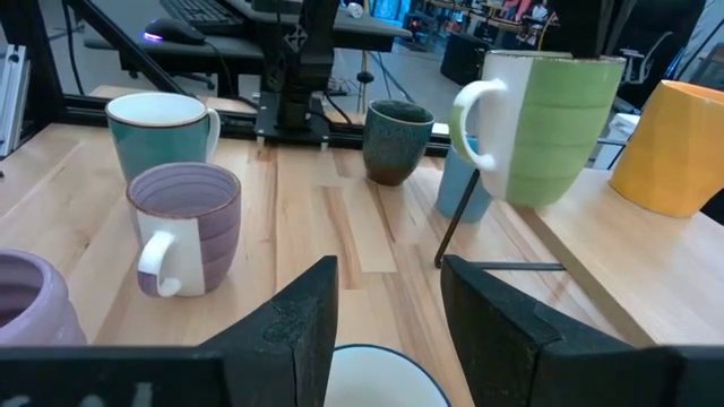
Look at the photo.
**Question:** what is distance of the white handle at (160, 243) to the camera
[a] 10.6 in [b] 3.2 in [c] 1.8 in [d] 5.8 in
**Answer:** [a]

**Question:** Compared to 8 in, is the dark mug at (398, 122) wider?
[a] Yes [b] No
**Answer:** [b]

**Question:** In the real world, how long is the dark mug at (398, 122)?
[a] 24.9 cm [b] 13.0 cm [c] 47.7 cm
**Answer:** [b]

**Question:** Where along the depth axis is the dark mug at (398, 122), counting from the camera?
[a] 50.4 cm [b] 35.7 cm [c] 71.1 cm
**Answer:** [a]

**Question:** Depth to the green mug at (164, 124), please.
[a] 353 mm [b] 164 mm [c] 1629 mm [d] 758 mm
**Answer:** [a]

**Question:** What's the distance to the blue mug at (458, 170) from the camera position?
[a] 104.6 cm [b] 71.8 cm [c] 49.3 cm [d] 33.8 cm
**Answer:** [c]

